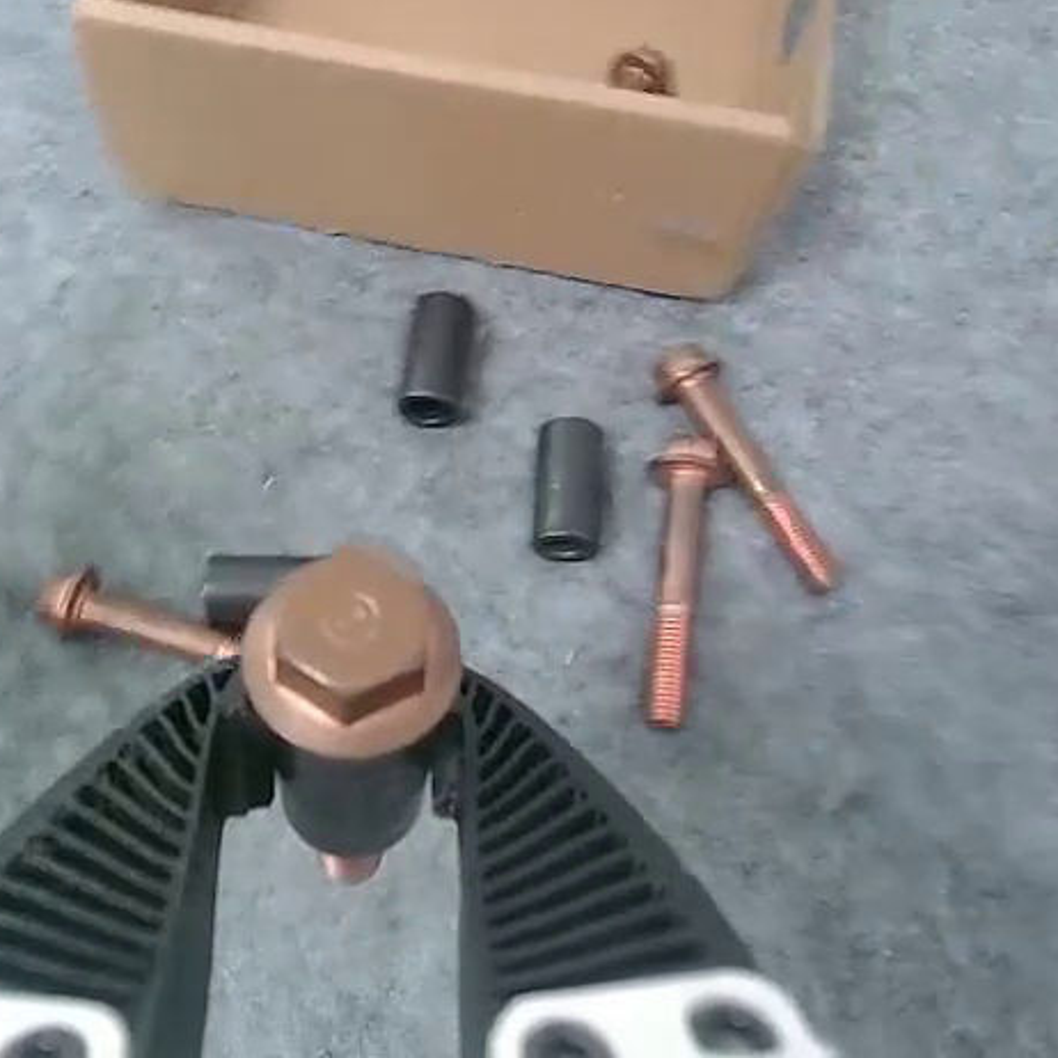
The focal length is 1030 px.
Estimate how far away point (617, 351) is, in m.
0.299
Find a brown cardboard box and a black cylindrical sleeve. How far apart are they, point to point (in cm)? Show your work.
Brown cardboard box: at (433, 152), depth ≈ 27.2 cm
Black cylindrical sleeve: at (337, 804), depth ≈ 12.0 cm
Gap in the image plane ≈ 12.9 cm
Depth gap = 27.2 − 12.0 = 15.2 cm
Straight-line distance = √(gap in the image plane² + depth gap²) = √(12.9² + 15.2²) = 19.9 cm
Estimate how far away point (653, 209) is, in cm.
27.3
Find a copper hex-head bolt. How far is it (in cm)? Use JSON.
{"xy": [346, 637], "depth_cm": 11.1}
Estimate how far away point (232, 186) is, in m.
0.307
